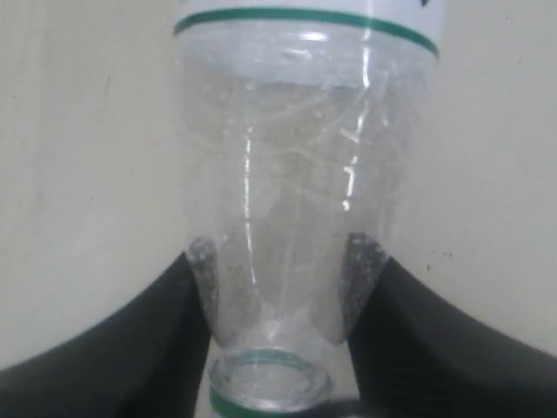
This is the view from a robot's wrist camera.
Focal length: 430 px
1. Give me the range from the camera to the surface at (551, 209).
5.1in.
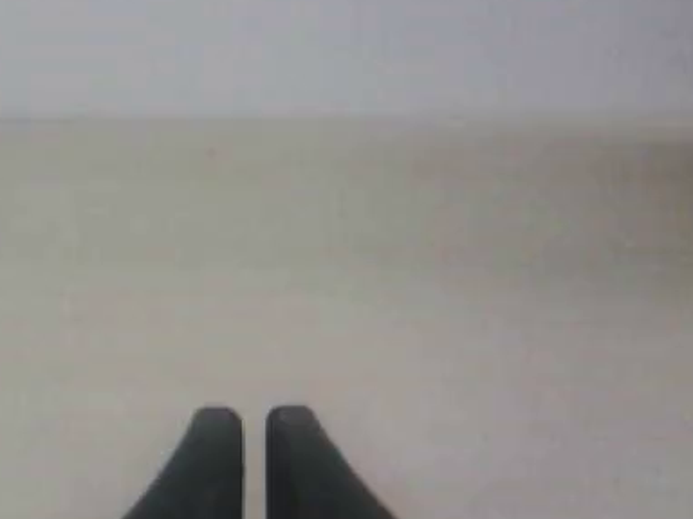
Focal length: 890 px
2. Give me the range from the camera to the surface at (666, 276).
20.6in.
